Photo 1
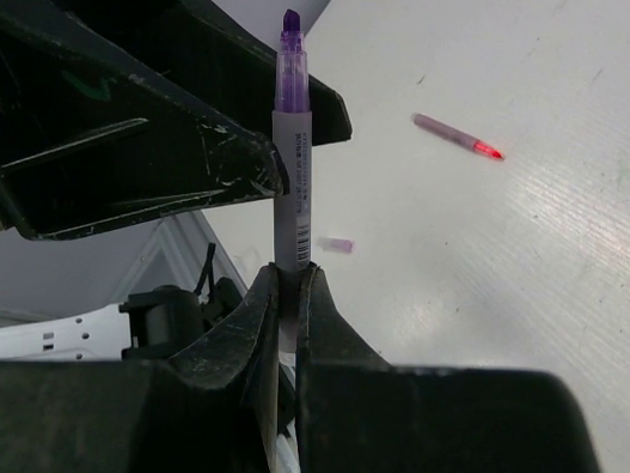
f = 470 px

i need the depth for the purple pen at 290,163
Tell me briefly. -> It's 12.7 centimetres away.
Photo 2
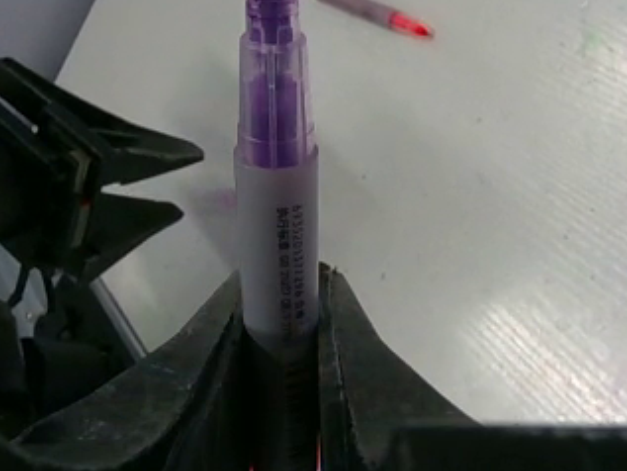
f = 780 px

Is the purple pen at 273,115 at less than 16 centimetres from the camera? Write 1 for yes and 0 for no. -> 1
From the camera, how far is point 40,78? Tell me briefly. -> It's about 42.3 centimetres away.
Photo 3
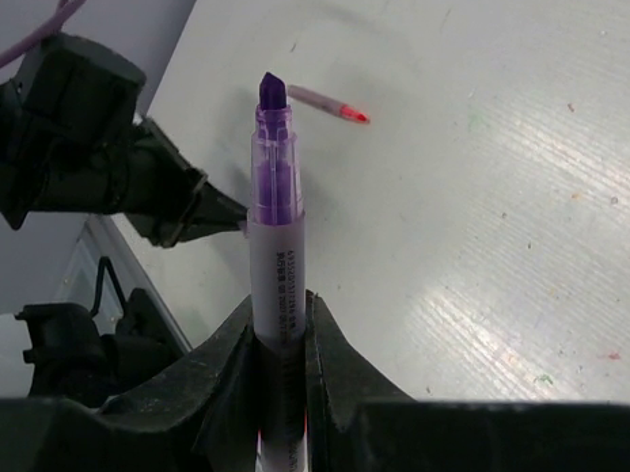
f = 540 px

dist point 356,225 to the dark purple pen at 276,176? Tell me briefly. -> It's about 33.6 centimetres.
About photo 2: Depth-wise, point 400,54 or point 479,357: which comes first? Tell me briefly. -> Point 479,357 sits closer.
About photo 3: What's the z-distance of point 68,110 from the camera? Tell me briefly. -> About 32.4 centimetres from the camera.
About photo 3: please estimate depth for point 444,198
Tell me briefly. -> Point 444,198 sits about 37.7 centimetres away.
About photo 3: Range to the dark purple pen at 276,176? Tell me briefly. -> Somewhere near 9.3 centimetres.
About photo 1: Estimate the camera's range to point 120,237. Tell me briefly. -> 71.5 centimetres from the camera.
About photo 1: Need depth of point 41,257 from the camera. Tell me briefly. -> Estimated at 67.0 centimetres.
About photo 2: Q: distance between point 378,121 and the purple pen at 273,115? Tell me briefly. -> Best guess: 36.0 centimetres.
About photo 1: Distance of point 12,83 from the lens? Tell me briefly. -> Point 12,83 sits about 12.6 centimetres away.
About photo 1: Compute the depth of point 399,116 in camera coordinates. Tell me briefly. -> Roughly 49.3 centimetres.
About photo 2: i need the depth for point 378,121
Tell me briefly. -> 44.7 centimetres from the camera.
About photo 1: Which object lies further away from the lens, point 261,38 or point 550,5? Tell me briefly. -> Point 261,38 is farther.
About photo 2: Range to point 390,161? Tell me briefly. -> I'd say 43.7 centimetres.
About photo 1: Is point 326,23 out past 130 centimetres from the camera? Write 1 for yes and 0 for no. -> 0
